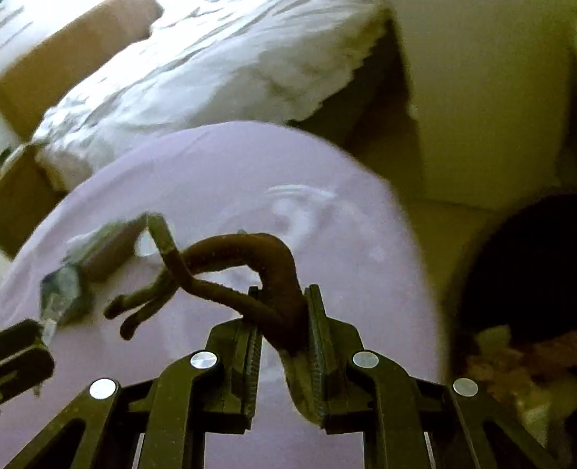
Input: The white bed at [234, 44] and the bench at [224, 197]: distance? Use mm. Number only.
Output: 728
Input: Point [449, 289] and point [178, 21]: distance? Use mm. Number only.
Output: 2520
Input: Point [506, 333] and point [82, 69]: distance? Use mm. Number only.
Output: 2701
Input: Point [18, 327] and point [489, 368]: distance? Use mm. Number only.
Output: 484
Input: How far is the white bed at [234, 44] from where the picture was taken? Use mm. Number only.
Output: 796
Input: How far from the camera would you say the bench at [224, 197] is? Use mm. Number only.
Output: 276
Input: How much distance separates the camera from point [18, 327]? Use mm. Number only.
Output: 158
